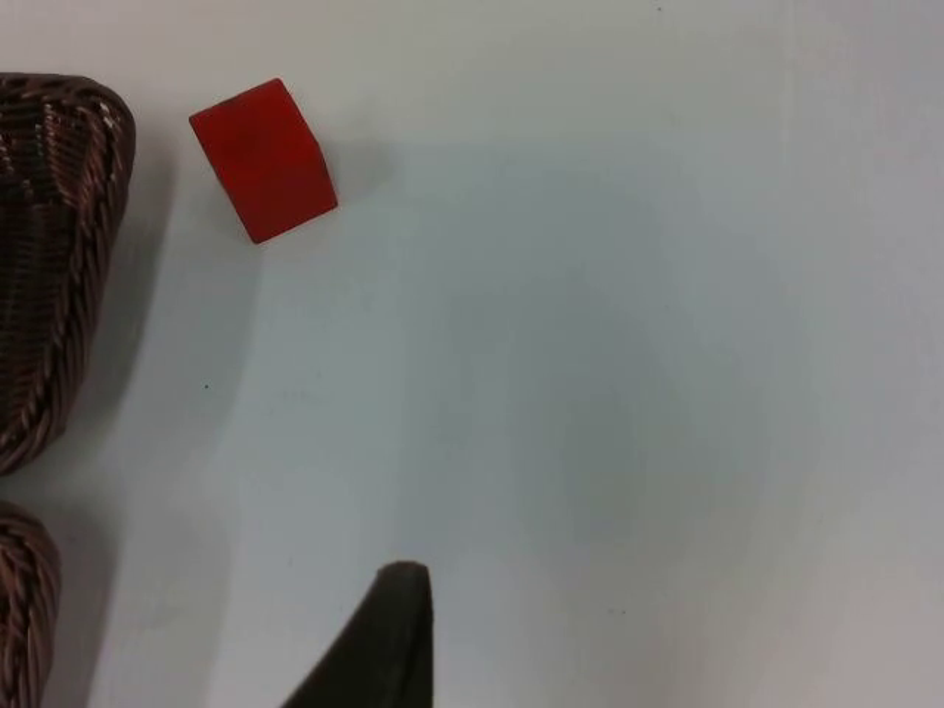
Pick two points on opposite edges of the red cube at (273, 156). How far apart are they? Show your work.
Physical size ≈ 4.8 cm
Edge pixels: (221, 182), (314, 137)
Size in pixels = √((314 - 221)² + (182 - 137)²) = 103 px
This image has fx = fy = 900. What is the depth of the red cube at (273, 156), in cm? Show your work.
Depth = focal length × physical size / size in pixels = 900 × 4.8 / 103 = 41.9 cm
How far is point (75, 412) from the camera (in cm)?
42.9
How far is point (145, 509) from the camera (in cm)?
40.9
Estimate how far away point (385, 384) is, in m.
0.430
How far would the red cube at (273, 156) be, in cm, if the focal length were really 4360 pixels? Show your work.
Depth = focal length × physical size / size in pixels = 4360 × 4.8 / 103 = 203.2 cm
